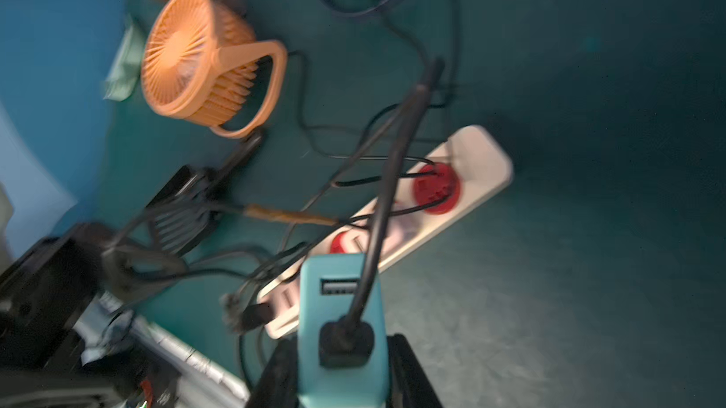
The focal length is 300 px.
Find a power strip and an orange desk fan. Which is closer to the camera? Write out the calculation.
Power strip: at (480, 161), depth ≈ 21.2 cm
Orange desk fan: at (203, 48), depth ≈ 30.7 cm
Comparison: 21.2 < 30.7
Answer: power strip
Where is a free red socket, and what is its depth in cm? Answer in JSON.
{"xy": [430, 188], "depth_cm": 22.6}
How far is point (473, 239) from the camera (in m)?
0.232
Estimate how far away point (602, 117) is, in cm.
19.9
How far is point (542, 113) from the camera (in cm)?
21.7
